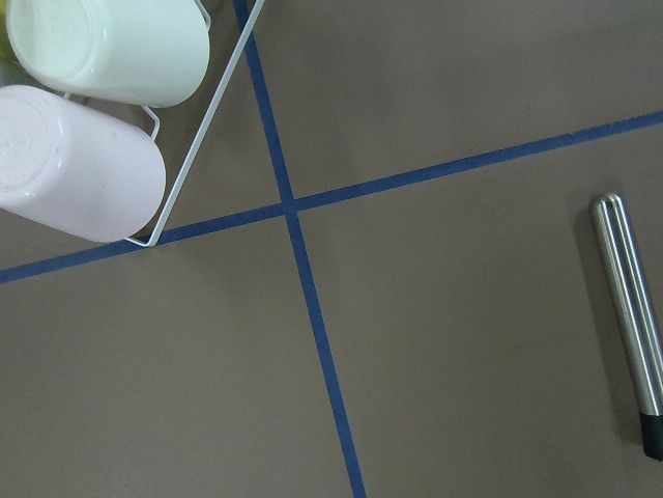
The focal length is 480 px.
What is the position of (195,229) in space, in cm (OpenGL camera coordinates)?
(-10.8, 1.7, -38.2)

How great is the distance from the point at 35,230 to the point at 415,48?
1.097 ft

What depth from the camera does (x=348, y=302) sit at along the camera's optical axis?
0.385 meters

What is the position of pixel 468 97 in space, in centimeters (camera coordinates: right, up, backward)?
(11.0, 12.4, -38.7)

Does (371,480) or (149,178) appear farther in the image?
(371,480)

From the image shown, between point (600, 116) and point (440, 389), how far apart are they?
0.255 meters

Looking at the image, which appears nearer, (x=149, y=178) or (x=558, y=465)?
(x=149, y=178)

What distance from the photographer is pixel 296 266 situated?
15.11 inches

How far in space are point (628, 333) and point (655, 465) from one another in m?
0.115

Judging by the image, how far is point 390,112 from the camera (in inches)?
15.17

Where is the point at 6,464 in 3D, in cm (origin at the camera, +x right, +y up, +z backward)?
(-25.7, -16.8, -37.8)

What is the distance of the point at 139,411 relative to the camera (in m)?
0.381

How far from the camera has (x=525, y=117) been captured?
1.272 feet

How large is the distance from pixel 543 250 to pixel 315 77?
9.03 inches

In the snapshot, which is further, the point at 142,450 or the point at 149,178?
the point at 142,450

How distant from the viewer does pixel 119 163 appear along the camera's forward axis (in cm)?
25.4

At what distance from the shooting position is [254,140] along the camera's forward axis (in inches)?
15.08

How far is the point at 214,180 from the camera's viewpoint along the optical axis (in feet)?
1.254

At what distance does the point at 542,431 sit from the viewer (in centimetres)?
38.8

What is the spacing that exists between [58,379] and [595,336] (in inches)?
16.91

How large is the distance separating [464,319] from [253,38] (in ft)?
0.917
